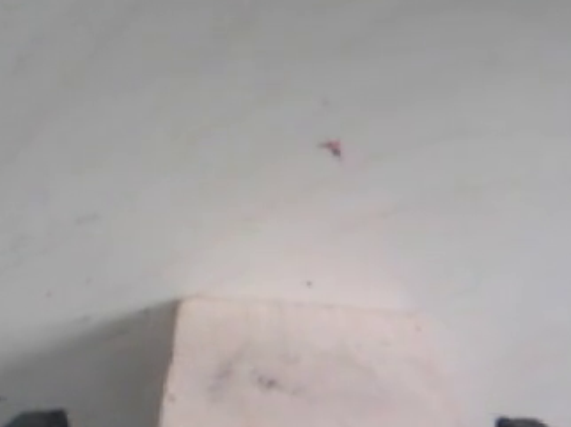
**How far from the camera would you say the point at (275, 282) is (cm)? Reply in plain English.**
Looking through the camera, the point at (275, 282) is about 14.0cm away.

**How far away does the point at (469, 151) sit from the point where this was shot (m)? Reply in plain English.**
Seen from the camera, the point at (469, 151) lies at a depth of 0.134m.

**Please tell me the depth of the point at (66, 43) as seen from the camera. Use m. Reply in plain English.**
Seen from the camera, the point at (66, 43) lies at a depth of 0.125m.

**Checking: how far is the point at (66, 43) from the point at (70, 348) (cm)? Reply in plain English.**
Measured in 3D, the distance from the point at (66, 43) to the point at (70, 348) is 4.9cm.

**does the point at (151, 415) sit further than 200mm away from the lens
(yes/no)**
no

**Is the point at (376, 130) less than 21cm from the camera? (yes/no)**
yes

